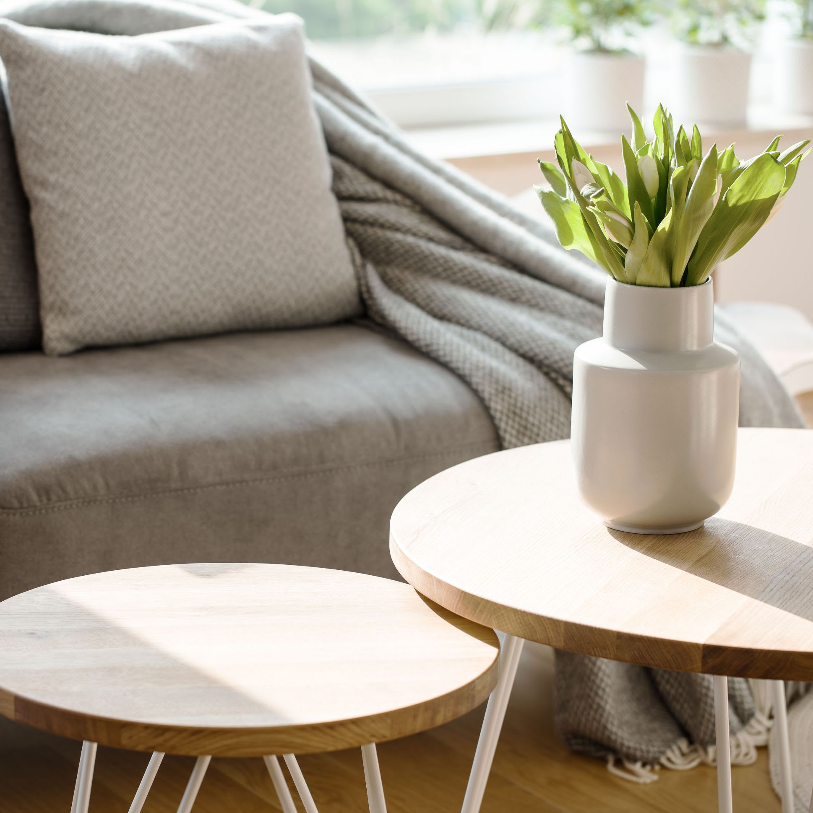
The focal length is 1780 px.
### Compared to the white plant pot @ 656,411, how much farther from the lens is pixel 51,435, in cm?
54cm.

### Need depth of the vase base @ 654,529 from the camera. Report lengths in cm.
169cm.

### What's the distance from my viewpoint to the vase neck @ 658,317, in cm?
162cm.

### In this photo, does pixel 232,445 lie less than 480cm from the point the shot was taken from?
Yes.

